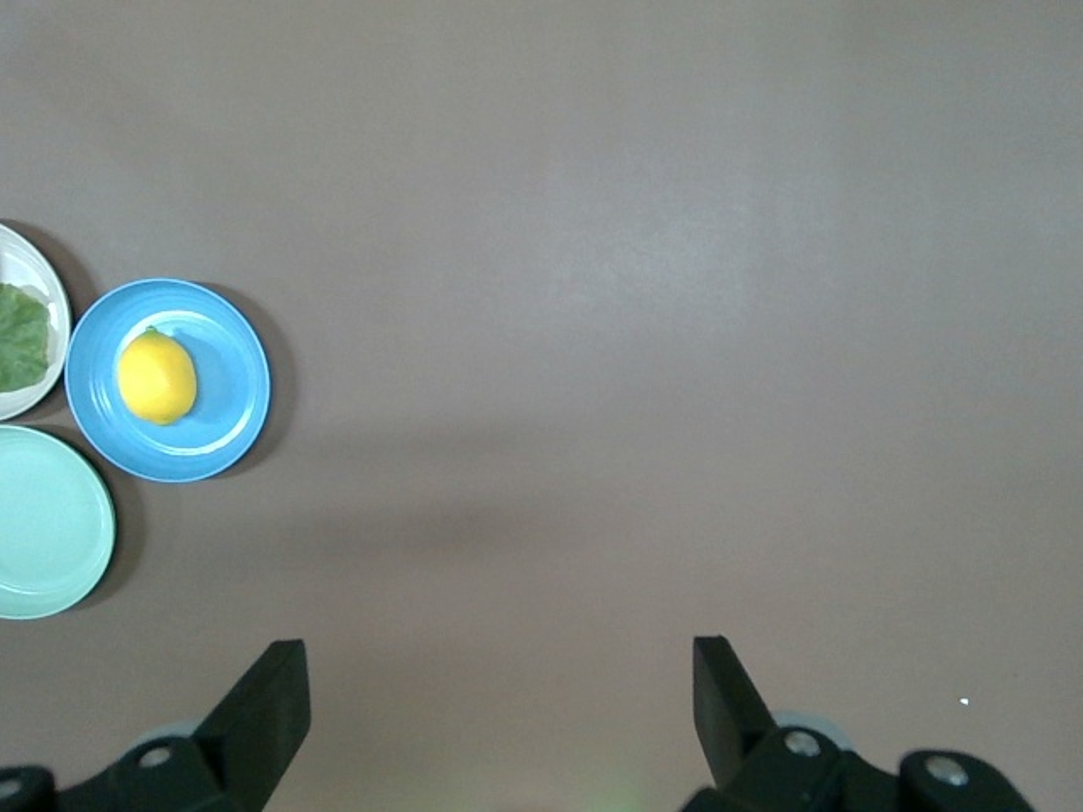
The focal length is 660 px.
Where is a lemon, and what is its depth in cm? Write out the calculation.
Position in the image: (158, 374)
Endpoints: (125, 348), (188, 411)
Span in pixels = √((188 − 125)² + (411 − 348)²) = 89 px
Real span ≈ 7.8 cm
Distance = focal length × real span / span in pixels = 660 × 7.8 / 89 = 57.8 cm
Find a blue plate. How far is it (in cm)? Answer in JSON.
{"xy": [229, 433], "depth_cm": 65.4}
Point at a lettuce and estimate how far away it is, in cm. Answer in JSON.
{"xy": [19, 337], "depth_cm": 64.1}
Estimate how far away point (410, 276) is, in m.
0.639
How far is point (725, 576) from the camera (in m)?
0.673
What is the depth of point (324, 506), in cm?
66.9
